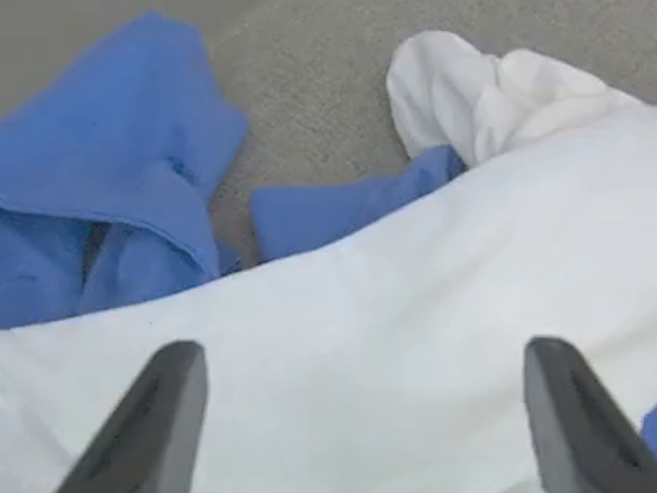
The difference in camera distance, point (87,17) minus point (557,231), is 59.2 centimeters.
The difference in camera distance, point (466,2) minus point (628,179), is 13.9 centimeters.
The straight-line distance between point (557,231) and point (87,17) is 69.3 centimeters.
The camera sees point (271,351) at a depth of 19.9 centimeters.
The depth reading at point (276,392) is 19.5 centimeters.
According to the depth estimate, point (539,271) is 19.5 centimeters from the camera.
